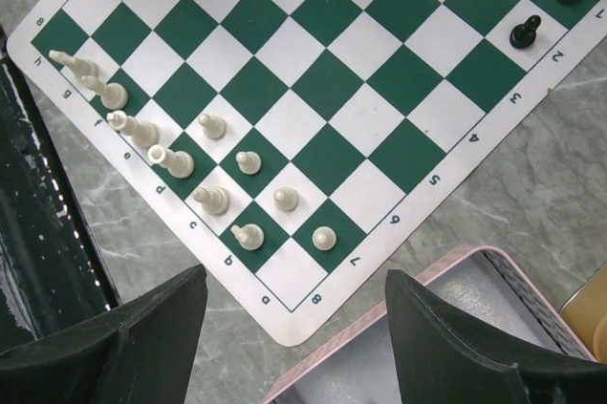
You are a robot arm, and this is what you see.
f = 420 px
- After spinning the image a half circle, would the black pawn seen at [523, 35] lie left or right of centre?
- Left
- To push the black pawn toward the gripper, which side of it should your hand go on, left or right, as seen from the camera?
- Right
